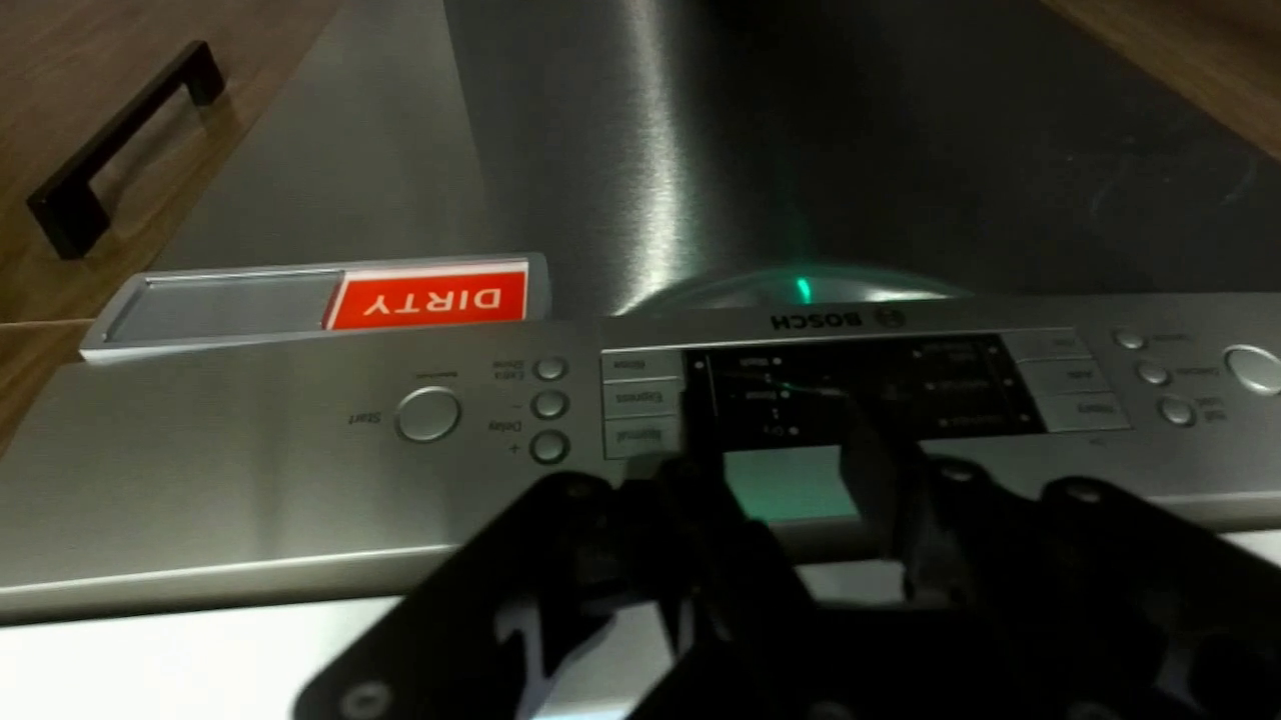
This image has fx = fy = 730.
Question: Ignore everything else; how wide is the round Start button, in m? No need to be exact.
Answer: About 0.02 metres.

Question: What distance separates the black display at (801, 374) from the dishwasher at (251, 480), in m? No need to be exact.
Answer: About 0.18 metres.

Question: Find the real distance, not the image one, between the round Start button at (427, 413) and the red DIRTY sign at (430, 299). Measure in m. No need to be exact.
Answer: About 0.07 metres.

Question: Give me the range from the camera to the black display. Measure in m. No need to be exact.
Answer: About 0.26 metres.

